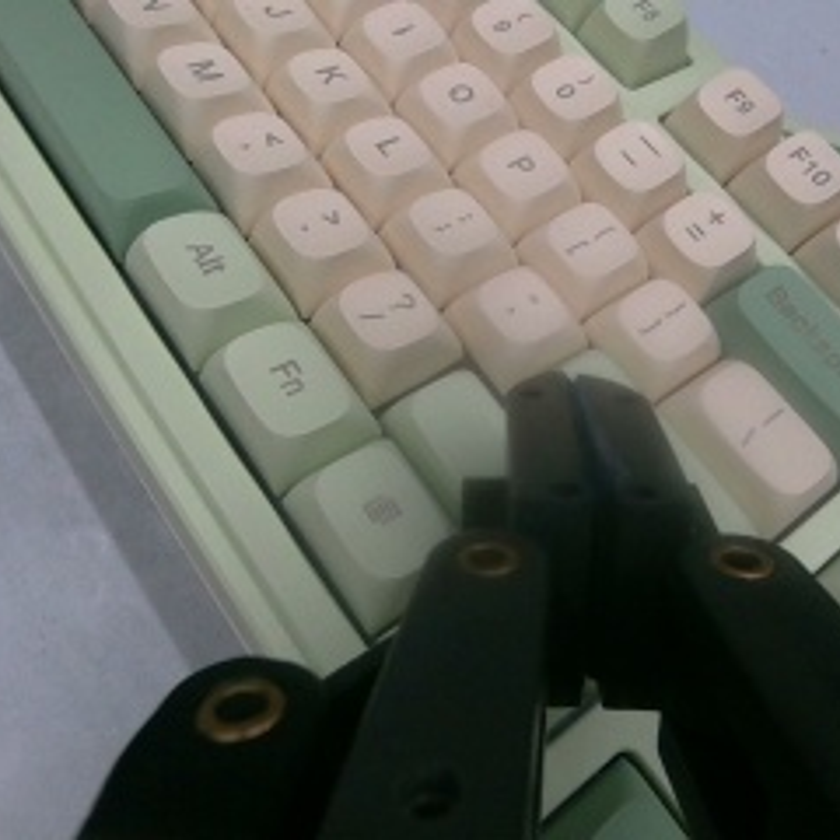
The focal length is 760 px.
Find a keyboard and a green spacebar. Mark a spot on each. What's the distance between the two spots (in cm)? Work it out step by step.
Keyboard: at (351, 208), depth ≈ 12.3 cm
Green spacebar: at (134, 183), depth ≈ 11.6 cm
Offset in the image plane ≈ 3.2 cm
Depth offset = 12.3 - 11.6 = 0.7 cm
Straight-line distance = √(offset in the image plane² + depth offset²) = √(3.2² + 0.7²) = 3.3 cm
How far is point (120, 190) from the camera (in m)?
0.115
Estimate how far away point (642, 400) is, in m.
0.094
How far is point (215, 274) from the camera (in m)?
0.112
